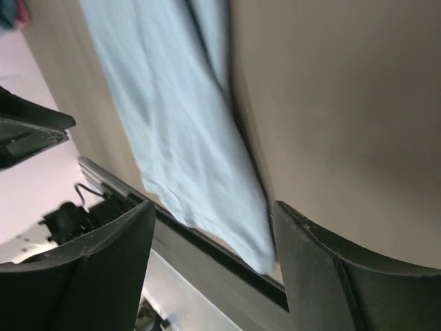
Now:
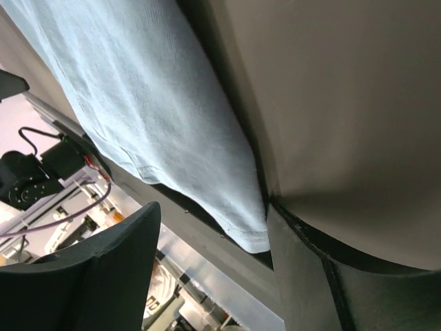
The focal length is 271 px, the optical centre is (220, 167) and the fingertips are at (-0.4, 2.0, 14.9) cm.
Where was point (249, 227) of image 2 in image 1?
[261, 250]
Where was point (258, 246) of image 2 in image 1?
[265, 267]
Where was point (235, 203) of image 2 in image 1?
[253, 232]
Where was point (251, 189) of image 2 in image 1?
[262, 221]
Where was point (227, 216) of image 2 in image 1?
[246, 243]
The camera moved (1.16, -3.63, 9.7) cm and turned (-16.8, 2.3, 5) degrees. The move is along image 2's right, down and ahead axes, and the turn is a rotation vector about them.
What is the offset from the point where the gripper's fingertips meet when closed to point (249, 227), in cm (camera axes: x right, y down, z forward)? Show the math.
Same point in image 1: (261, 250)
Lens distortion: small
Corrected for the turn = (261, 250) rotated by (16.8, -2.3, -5) degrees = (252, 165)
Disparity in y = 165 - 227 = -62 px
Pixels from centre = 165 - 167 = -2 px
Depth = (focal length × move down - pixels from centre × move ahead) / disparity = (271 × (-3.63) - (-2) × 9.7) / (-62) = (-983.73 - (-19.4)) / (-62) = -964.33 / (-62) = 15.6 cm
Right of the camera = (x - centre x) × depth / focal length = (249 - 220) × 15.6 / 271 = 1.7 cm
Down from the camera = (y - centre y) × depth / focal length = (227 - 167) × 15.6 / 271 = 3.5 cm
From the fingertips = (right, down, depth) - fingertips = (1.7, 3.5, 15.6) - (-0.4, 2.0, 14.9) = (2.1, 1.5, 0.7) cm
If I closed now, would that point be between the fingertips? maybe
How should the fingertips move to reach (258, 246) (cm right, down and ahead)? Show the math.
Same point in image 1: (265, 267)
Lens distortion: small
Corrected for the turn = (265, 267) rotated by (16.8, -2.3, -5) degrees = (256, 180)
Disparity in y = 180 - 246 = -66 px
Pixels from centre = 180 - 167 = 13 px
Depth = (focal length × move down - pixels from centre × move ahead) / disparity = (271 × (-3.63) - 13 × 9.7) / (-66) = (-983.73 - 126.1) / (-66) = -1109.83 / (-66) = 16.8 cm
Right of the camera = (x - centre x) × depth / focal length = (258 - 220) × 16.8 / 271 = 2.4 cm
Down from the camera = (y - centre y) × depth / focal length = (246 - 167) × 16.8 / 271 = 4.9 cm
From the fingertips = (right, down, depth) - fingertips = (2.4, 4.9, 16.8) - (-0.4, 2.0, 14.9) = (2.8, 2.9, 1.9) cm
If I closed now, would that point be between the fingertips? no
